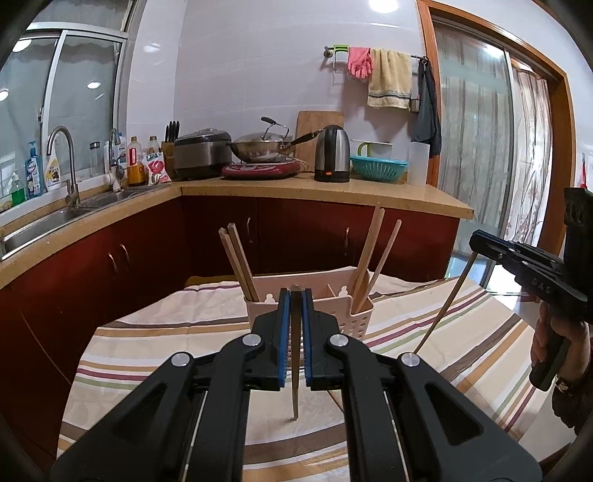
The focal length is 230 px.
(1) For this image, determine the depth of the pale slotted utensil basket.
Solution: Approx. 0.306 m
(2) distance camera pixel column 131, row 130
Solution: Approx. 1.004 m
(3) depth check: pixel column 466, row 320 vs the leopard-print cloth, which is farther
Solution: Not in the image
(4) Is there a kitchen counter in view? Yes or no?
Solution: Yes
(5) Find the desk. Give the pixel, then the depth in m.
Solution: column 156, row 356, 0.314 m
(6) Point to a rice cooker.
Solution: column 202, row 154
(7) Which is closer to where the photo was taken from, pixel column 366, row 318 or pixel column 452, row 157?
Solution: Pixel column 366, row 318
